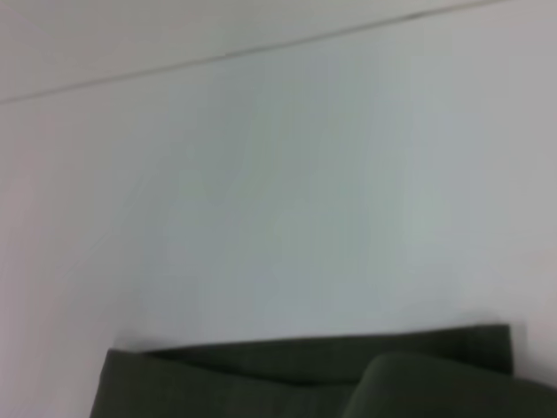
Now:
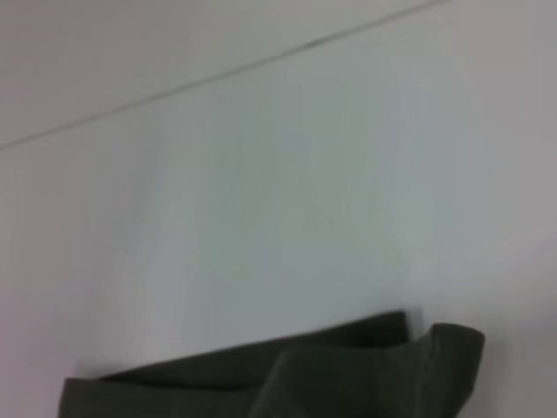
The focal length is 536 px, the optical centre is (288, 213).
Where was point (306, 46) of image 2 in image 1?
[402, 18]
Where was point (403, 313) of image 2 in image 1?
[507, 328]
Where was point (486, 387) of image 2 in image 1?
out of view
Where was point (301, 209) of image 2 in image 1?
[385, 198]
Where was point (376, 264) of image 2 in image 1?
[473, 268]
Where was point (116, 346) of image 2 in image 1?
[164, 320]
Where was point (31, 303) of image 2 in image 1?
[70, 263]
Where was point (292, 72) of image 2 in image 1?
[383, 45]
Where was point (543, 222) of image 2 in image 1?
out of view
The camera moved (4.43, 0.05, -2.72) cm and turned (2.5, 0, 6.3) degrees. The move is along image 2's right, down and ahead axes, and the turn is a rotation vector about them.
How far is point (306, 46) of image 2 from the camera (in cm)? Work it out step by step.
In image 1: (402, 18)
Lens distortion: small
Corrected for the turn = (402, 18) rotated by (-2.5, 0, -6.3) degrees = (380, 33)
Parallax in x = 380 - 306 = 74 px
Pixels from centre = 380 - 288 = 92 px
Depth = (focal length × move right - pixels from centre × move ahead) / parallax = (536 × 4.43 - 92 × (-2.72)) / 74 = (2374.48 - (-250.24)) / 74 = 2624.72 / 74 = 35.5 cm
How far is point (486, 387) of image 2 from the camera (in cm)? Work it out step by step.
In image 1: out of view, so can't triangulate
Depth ≈ 23.8 cm
